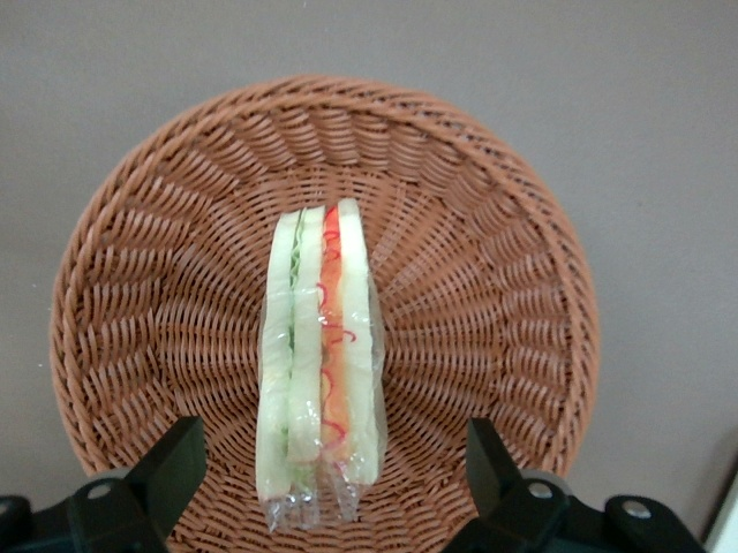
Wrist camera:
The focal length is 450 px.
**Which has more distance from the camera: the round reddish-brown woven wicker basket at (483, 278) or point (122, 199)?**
The round reddish-brown woven wicker basket at (483, 278), I'd say.

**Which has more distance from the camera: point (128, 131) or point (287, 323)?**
Point (128, 131), I'd say.

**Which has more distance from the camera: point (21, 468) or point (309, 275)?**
Point (21, 468), I'd say.

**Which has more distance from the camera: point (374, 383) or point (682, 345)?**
Point (682, 345), I'd say.

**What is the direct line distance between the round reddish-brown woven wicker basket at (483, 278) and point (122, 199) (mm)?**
My estimate is 206 mm.

